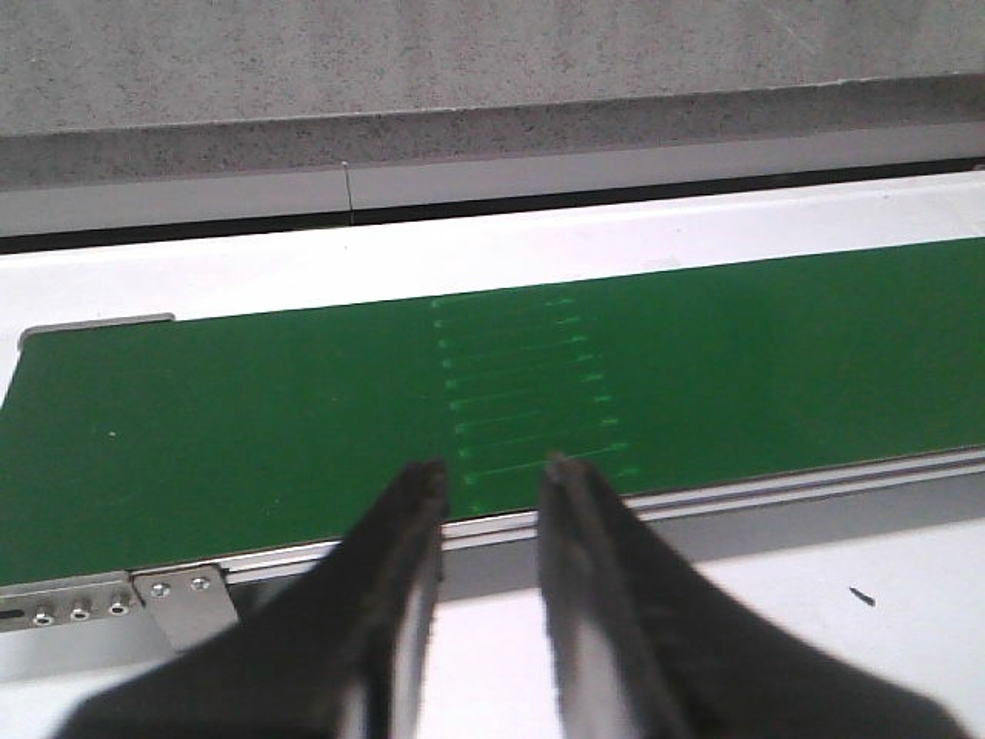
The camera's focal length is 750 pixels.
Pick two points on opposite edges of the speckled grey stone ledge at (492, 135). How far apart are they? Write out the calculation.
Real span ≈ 3.8 cm
Endpoints: (491, 109), (494, 158)
Span in the image = √((494 - 491)² + (158 - 109)²) = 49 px
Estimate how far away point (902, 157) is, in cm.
64.4
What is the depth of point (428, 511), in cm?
9.8
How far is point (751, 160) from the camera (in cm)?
61.8
